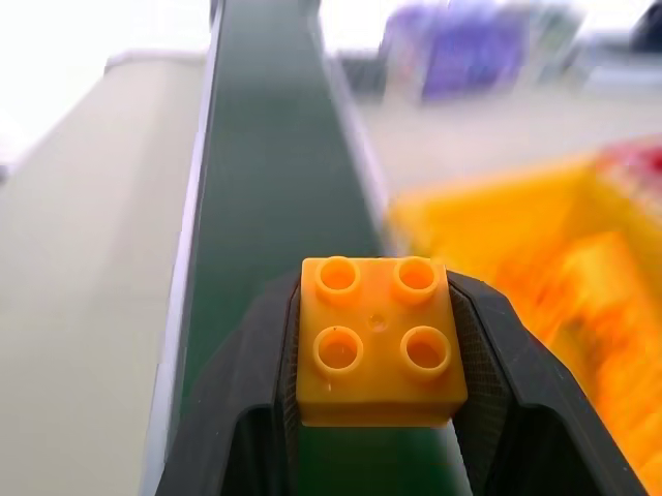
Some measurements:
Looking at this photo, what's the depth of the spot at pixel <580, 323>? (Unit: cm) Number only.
20.8
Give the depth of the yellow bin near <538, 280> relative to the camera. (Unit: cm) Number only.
20.6
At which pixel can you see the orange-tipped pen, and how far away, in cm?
not visible
